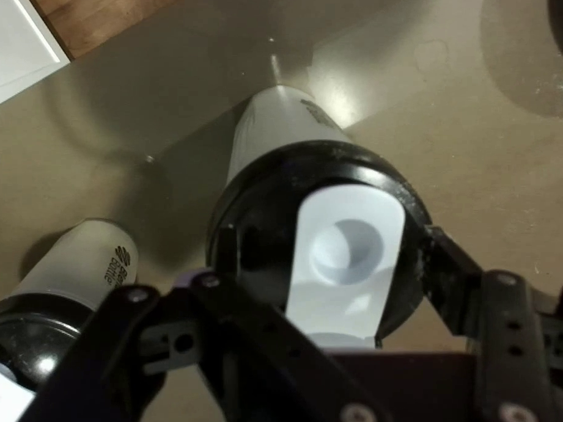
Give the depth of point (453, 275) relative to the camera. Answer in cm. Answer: ~14 centimetres
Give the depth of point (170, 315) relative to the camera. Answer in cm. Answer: ~11 centimetres
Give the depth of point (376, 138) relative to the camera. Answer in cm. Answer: ~37 centimetres
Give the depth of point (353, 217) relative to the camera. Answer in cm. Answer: ~15 centimetres
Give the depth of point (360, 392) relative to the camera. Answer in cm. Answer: ~7 centimetres
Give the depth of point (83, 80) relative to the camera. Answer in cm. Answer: ~33 centimetres
